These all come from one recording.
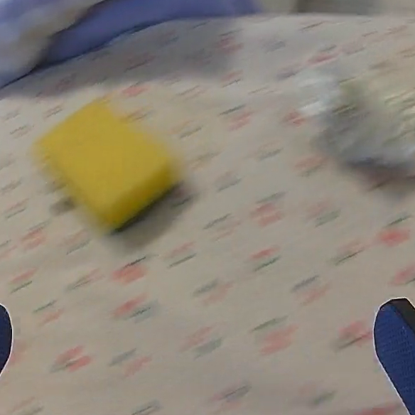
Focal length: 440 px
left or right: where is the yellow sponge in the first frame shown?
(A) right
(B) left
B
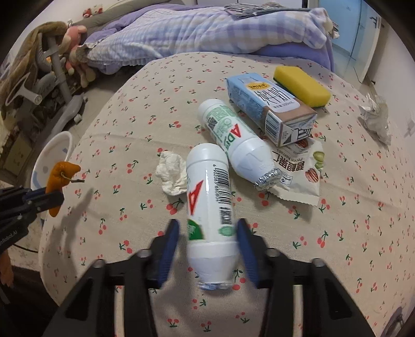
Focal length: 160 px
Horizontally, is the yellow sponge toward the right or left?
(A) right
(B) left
A
